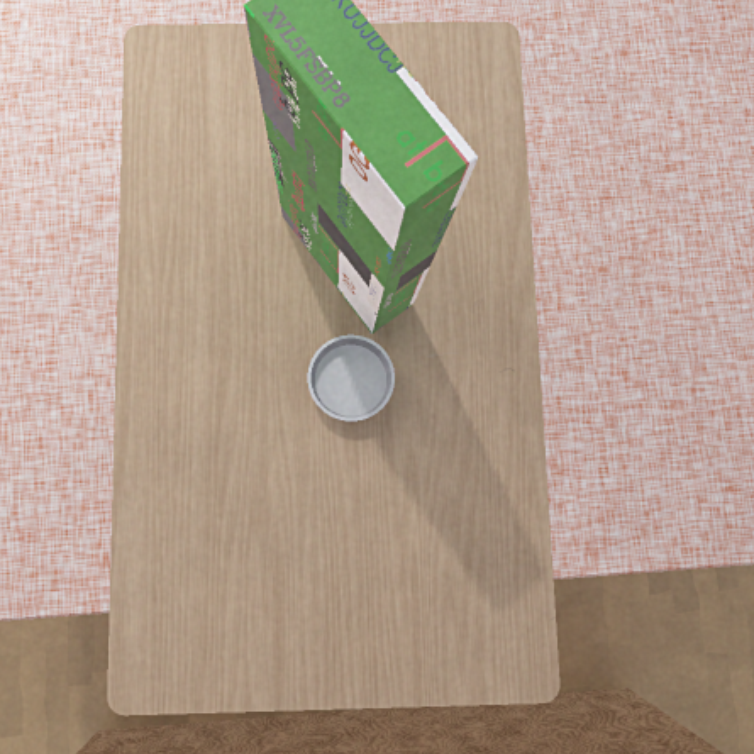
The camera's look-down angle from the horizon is 81°.
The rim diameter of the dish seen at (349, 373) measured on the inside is 2.3 inches.
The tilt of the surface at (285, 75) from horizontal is 90°.
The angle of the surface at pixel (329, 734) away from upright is 0°.
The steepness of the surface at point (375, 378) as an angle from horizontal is 0°.
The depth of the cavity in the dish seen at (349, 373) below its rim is 0.5 inches.
